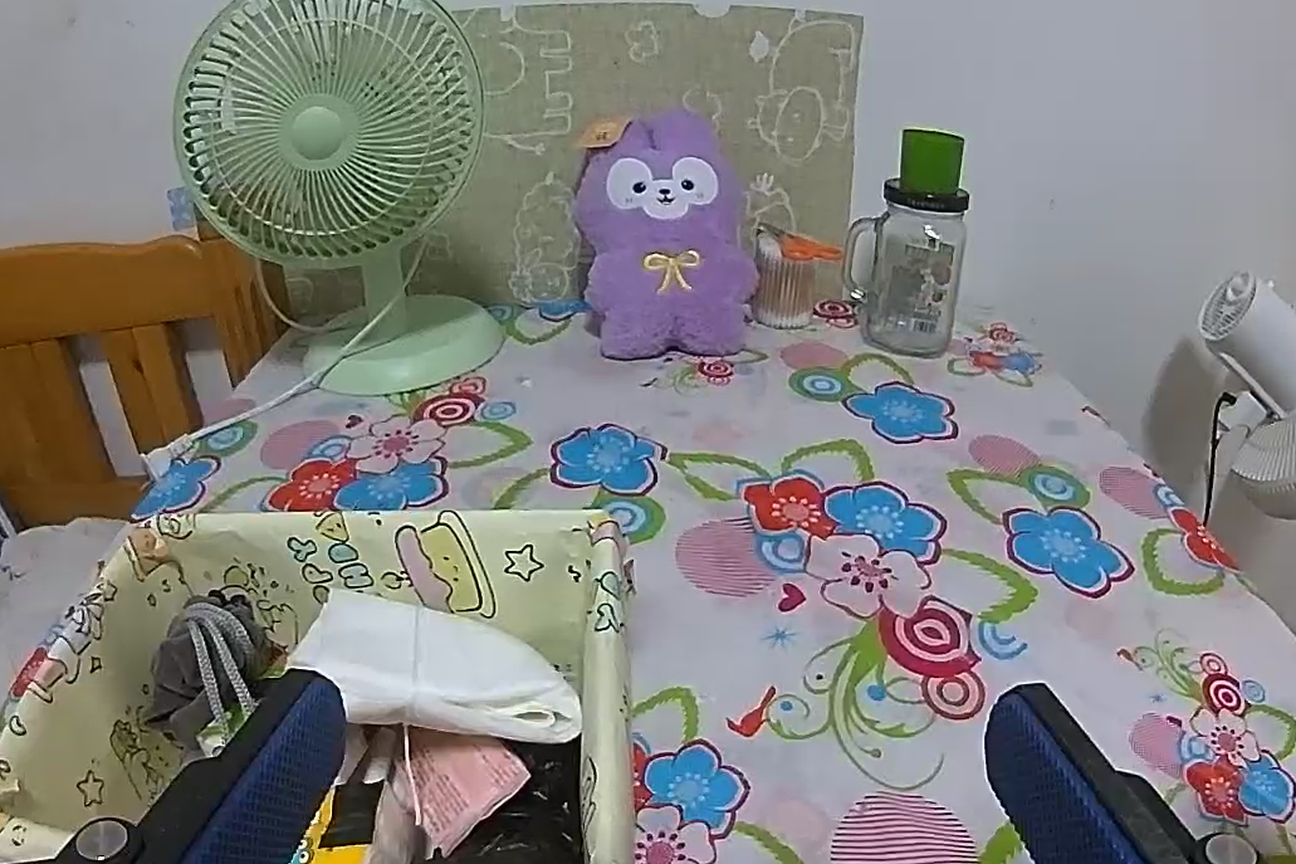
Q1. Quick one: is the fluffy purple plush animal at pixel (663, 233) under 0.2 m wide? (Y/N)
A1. Y

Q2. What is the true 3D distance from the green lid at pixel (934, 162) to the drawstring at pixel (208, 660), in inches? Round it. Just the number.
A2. 23

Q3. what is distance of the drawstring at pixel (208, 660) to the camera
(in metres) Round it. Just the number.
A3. 0.22

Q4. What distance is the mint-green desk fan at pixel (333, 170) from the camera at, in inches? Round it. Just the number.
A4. 18

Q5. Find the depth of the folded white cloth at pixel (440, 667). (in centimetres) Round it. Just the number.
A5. 24

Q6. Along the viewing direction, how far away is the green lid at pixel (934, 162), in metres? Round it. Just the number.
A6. 0.56

